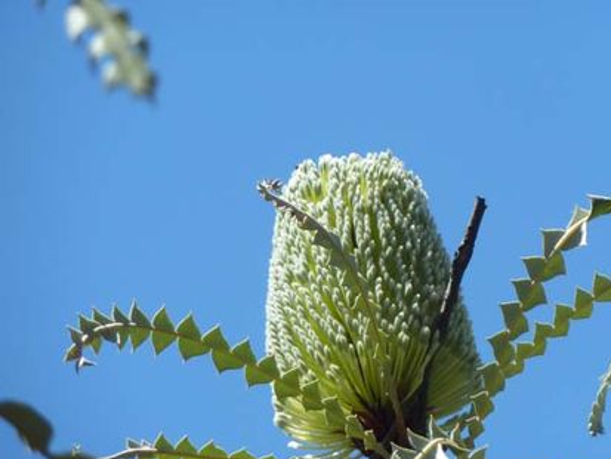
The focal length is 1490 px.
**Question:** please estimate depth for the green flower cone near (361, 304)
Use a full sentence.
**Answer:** Measured from the camera, the green flower cone near (361, 304) is 0.653 m away.

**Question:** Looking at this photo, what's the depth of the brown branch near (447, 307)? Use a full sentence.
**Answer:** Seen from the camera, the brown branch near (447, 307) lies at a depth of 0.644 m.

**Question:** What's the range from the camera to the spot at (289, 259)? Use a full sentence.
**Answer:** Along the camera's viewing axis, the spot at (289, 259) is 0.707 m out.

